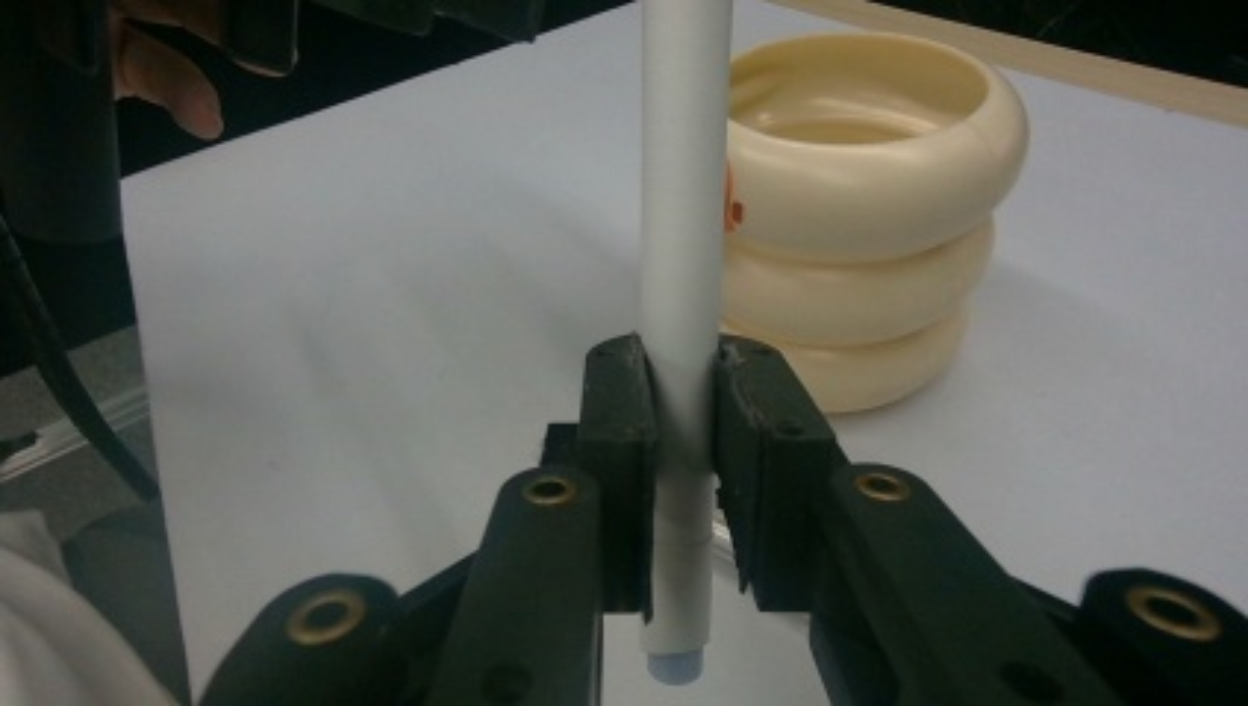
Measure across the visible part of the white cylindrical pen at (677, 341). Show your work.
Actual span ≈ 1.0 cm
Opposite edges: (643, 341), (716, 341)
Span in pixels = 716 − 643 = 73 px
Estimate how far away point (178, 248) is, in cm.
35.2
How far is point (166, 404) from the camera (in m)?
0.267
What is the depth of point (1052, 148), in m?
0.324
